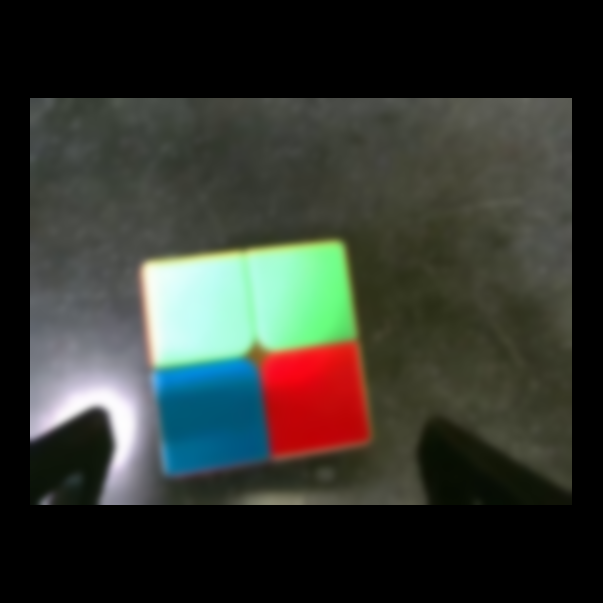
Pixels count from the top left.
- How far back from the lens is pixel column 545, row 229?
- 16.0 centimeters, roughly.
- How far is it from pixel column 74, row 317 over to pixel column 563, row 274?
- Roughly 19.1 centimeters in a straight line.
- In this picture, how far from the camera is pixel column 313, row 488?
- 13.7 centimeters or so.
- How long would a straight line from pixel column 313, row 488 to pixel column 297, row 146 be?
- Approximately 13.0 centimeters.
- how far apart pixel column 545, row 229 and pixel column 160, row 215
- 15.4 centimeters
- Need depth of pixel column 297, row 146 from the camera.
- Depth: 14.5 centimeters.
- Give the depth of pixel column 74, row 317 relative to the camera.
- That's 12.6 centimeters.
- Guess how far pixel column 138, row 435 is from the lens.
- I'd estimate 12.7 centimeters.
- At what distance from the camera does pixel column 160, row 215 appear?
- Around 13.4 centimeters.
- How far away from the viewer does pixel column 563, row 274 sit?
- It's roughly 16.0 centimeters from the lens.
